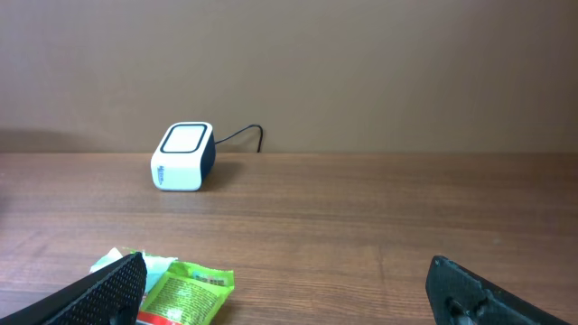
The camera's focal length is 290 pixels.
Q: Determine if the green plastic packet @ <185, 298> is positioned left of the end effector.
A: yes
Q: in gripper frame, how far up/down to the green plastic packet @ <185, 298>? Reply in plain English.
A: The TCP, moving up or down in the gripper frame to center on the green plastic packet @ <185, 298>, needs to go 14.9 cm down.
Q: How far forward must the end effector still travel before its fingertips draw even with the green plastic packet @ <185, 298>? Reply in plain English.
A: Along the tool axis, the green plastic packet @ <185, 298> sits beyond the tool tip by 11.4 cm.
